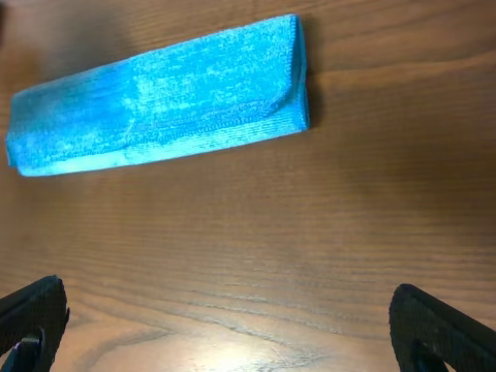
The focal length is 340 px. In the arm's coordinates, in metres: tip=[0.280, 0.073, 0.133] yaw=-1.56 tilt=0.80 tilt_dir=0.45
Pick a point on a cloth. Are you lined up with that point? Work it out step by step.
Cloth: pixel (203, 96)
Spot straight below the gripper: (313, 292)
Gap right in the image ≈ -0.073 m
Gap up in the image ≈ 0.149 m
Image right, in the arm's axes = (cos(yaw), sin(yaw)) = (cos(-1.56), sin(-1.56)) = (0.011, -1.000)
Image up, in the arm's axes = (-sin(yaw), cos(yaw)) = (1.000, 0.011)
Move = gap right × image right + gap up × image up = -0.073 × (0.011, -1.000) + 0.149 × (1.000, 0.011) = (0.148, 0.075) m
Target = tip + move = (0.280, 0.073) + (0.148, 0.075) = (0.428, 0.148) m
Length of the move = √(0.148² + 0.075²) = 0.166 m
Lined up (within 0.02 m)? 0.166 ≥ 0.02, so no
